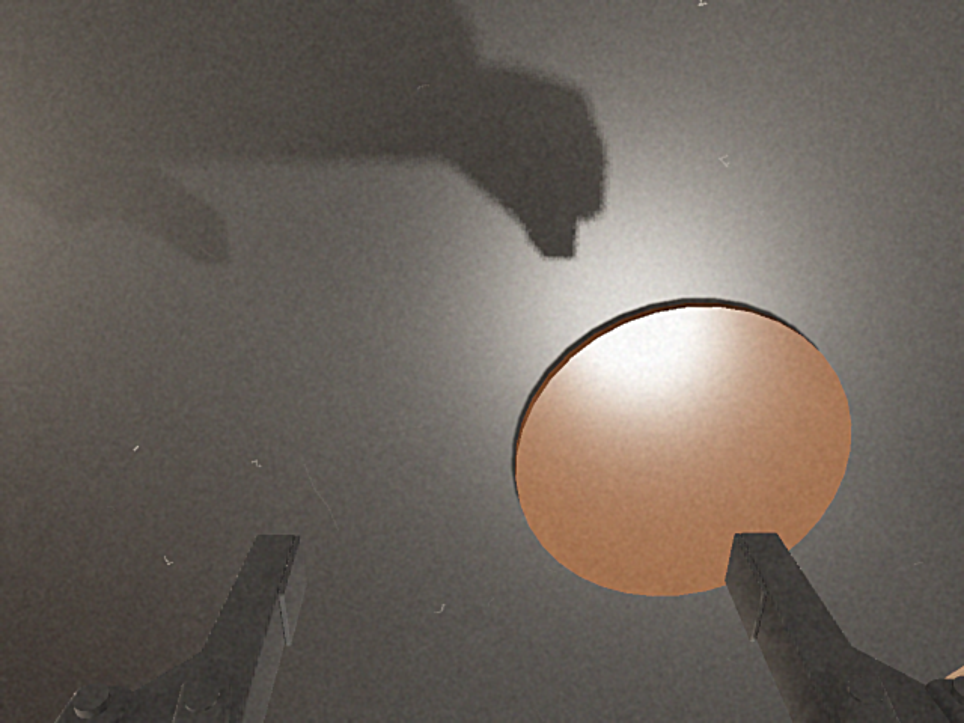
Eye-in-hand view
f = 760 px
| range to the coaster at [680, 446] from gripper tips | 0.107 m |
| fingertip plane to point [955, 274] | 0.093 m |
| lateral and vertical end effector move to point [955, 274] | 0.131 m right, then 0.020 m up |
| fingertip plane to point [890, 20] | 0.095 m |
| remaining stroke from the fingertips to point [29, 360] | 0.086 m |
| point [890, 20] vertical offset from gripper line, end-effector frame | 0.087 m up |
